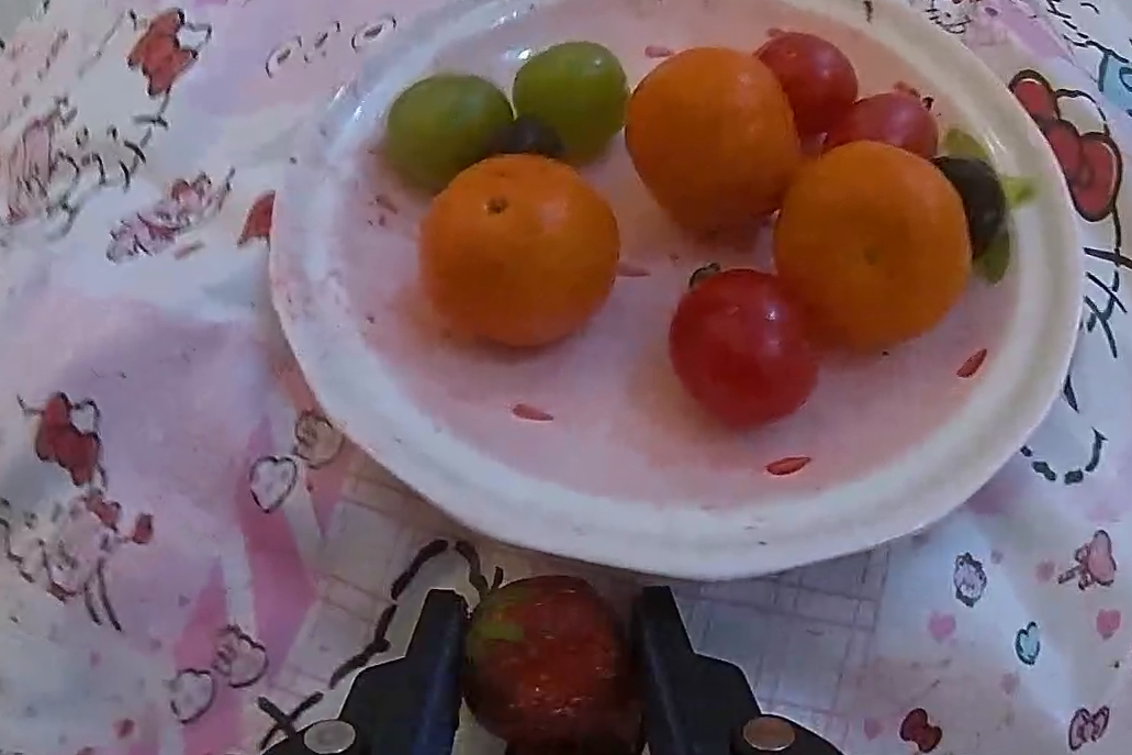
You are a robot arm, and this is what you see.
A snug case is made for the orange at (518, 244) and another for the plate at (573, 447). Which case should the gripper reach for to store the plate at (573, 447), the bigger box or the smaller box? the bigger box
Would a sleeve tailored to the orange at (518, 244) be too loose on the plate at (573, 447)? no
